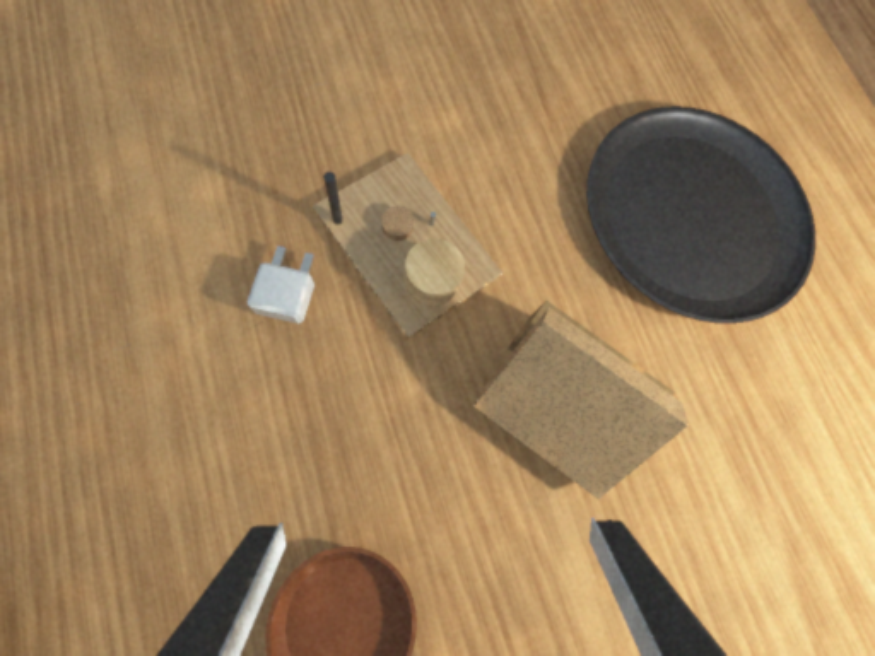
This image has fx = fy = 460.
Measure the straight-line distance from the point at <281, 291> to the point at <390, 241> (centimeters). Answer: 9 cm.
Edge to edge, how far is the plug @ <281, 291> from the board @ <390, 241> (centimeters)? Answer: 2 cm.
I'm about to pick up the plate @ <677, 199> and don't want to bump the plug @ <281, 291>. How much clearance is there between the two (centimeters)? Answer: 23 cm.
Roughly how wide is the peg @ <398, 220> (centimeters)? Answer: 3 cm.
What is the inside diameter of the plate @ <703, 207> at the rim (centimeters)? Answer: 21 cm.
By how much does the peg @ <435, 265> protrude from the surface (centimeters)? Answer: 3 cm.
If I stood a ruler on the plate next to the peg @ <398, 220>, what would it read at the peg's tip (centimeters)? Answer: 1 cm.
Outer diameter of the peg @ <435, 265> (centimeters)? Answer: 4 cm.
